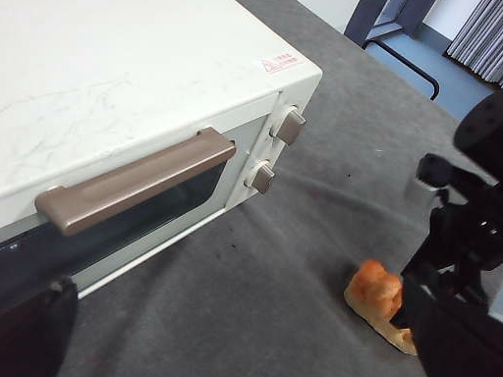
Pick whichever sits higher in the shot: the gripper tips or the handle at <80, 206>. In the shot, the handle at <80, 206> appears higher than the gripper tips.
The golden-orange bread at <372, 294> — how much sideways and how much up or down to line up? Along its own axes, the gripper should go toward the golden-orange bread at <372, 294> by 139 millimeters right and 208 millimeters down.
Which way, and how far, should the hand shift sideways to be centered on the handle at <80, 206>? The side-to-side move that centers the gripper on the handle at <80, 206> is 89 millimeters left.
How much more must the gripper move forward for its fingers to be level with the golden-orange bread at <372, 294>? Along the tool axis, the golden-orange bread at <372, 294> sits beyond the tool tip by 300 millimeters.
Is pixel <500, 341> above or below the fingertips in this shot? In the shot, pixel <500, 341> is below the fingertips.
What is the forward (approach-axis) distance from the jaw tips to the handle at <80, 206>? Depth-wise, along the approach, the handle at <80, 206> lies in front of the fingers by 118 millimeters.
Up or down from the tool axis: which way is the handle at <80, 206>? In the gripper frame, pointing straight at the handle at <80, 206> requires the gripper to move down.
